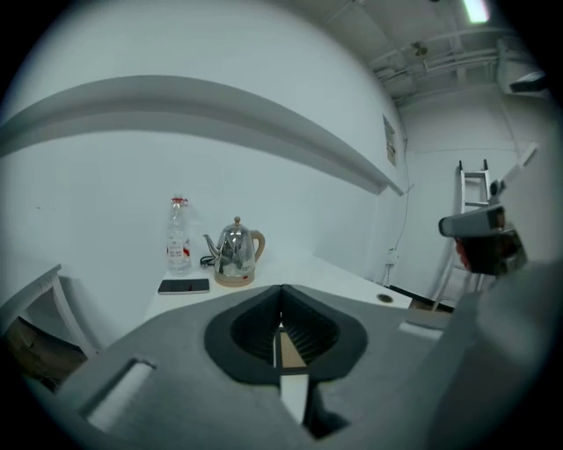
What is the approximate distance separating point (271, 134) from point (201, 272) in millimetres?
720

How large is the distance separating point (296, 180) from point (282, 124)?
1.006 ft

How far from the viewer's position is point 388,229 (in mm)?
1461

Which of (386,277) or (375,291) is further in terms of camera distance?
(386,277)

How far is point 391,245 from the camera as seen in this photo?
5.150 ft

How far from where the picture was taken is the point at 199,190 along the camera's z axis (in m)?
0.481

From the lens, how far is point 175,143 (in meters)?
0.399

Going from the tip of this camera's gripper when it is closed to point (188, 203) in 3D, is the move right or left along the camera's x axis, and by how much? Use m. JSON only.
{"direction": "left", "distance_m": 0.385}

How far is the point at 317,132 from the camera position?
612mm

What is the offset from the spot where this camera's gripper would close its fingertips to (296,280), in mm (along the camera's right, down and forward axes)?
(51, 187, 402)

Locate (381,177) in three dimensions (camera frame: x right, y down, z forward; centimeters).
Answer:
(98.3, -44.8, 110.1)

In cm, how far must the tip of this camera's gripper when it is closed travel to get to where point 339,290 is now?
45.6

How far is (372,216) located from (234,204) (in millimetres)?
1408

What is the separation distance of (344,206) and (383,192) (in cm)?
81.5

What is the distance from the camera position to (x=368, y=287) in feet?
1.530

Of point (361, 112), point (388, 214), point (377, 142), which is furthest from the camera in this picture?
point (388, 214)

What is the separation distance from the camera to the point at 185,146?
421mm

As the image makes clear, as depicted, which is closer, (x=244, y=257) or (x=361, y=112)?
(x=244, y=257)

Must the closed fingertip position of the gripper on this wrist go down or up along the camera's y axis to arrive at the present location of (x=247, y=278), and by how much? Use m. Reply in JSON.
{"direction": "down", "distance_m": 0.148}

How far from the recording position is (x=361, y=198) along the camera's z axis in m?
1.116

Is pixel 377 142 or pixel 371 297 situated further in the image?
pixel 377 142

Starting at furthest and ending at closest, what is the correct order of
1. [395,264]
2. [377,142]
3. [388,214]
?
[395,264], [388,214], [377,142]

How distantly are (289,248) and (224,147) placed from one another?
0.613 meters

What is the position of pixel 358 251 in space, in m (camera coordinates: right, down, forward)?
(0.763, 0.301, 1.207)

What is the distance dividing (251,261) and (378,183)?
1600mm

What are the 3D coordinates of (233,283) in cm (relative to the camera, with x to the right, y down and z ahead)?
(-16.8, 21.3, 41.8)

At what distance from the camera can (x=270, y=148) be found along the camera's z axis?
612 millimetres
